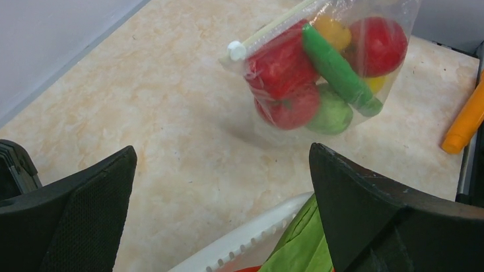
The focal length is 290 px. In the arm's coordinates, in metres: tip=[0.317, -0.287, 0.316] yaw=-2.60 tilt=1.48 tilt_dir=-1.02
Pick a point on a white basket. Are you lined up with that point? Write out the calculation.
White basket: pixel (240, 251)
Going straight down, the gripper lands at: (231, 250)
Offset right in the picture ≈ 0.009 m
Offset up in the picture ≈ -0.024 m
Picture right, in the arm's axes = (cos(yaw), sin(yaw)) = (cos(-2.60), sin(-2.60)) = (-0.857, -0.516)
Picture up, in the arm's axes = (-sin(yaw), cos(yaw)) = (0.516, -0.857)
Move = offset right * picture right + offset up * picture up = 0.009 * (-0.857, -0.516) + (-0.024) * (0.516, -0.857) = (-0.020, 0.016) m
Goal = tip + move = (0.317, -0.287) + (-0.020, 0.016) = (0.297, -0.271) m
Distance to move = sqrt((-0.020)^2 + 0.016^2) = 0.026 m
Lined up (within 0.02 m)? 0.026 >= 0.02, so no
